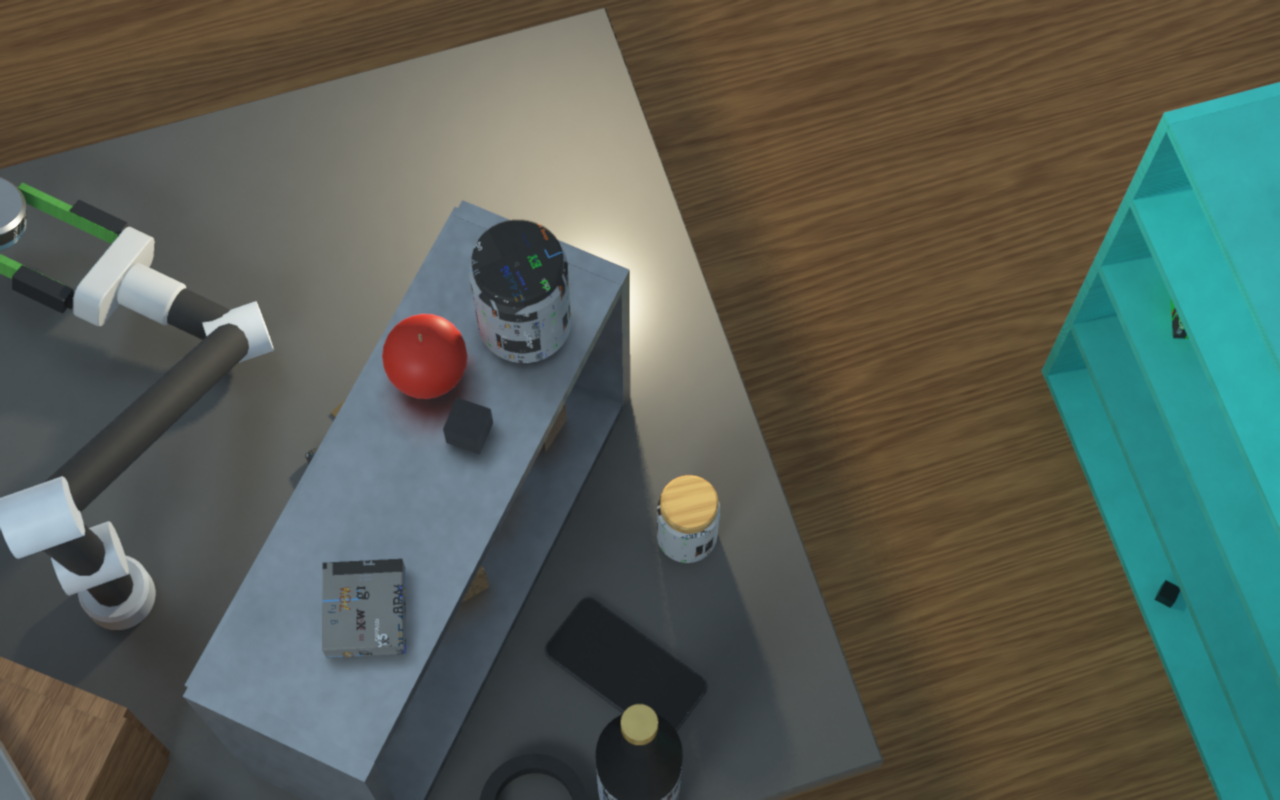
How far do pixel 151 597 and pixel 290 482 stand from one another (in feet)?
0.590

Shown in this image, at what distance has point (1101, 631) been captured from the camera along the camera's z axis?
2.787 m

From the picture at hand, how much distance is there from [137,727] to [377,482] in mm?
333

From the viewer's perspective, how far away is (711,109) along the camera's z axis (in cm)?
312.0

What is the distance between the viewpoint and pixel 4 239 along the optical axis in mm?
1992

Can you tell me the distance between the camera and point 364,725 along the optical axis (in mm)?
1600

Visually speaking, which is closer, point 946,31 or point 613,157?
point 613,157

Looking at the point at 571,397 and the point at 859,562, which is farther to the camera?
the point at 859,562

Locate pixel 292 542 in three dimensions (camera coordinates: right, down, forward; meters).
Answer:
(-0.295, 0.121, 1.661)

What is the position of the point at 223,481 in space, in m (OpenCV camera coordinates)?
(-0.425, 0.083, 1.995)

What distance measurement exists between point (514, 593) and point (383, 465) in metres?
0.294

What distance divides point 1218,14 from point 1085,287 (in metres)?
0.786

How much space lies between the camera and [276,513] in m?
1.982

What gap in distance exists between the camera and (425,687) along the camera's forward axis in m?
1.894

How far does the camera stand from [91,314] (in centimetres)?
196.7

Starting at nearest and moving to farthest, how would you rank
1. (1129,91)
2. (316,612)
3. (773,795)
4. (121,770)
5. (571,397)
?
(316,612)
(121,770)
(773,795)
(571,397)
(1129,91)

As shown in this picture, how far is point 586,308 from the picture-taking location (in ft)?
5.732
